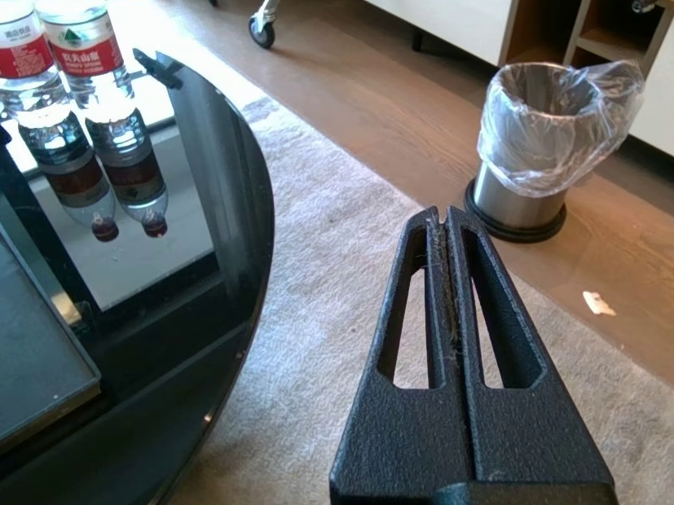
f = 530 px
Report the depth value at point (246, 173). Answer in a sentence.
It's 56.4 centimeters away.
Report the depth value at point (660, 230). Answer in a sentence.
It's 112.0 centimeters away.
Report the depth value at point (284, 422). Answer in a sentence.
It's 85.1 centimeters away.
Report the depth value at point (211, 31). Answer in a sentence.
It's 177.7 centimeters away.
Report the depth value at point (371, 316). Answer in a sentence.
It's 98.4 centimeters away.
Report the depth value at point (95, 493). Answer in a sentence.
It's 32.4 centimeters away.
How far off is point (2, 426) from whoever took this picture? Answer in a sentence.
The depth is 35.0 centimeters.
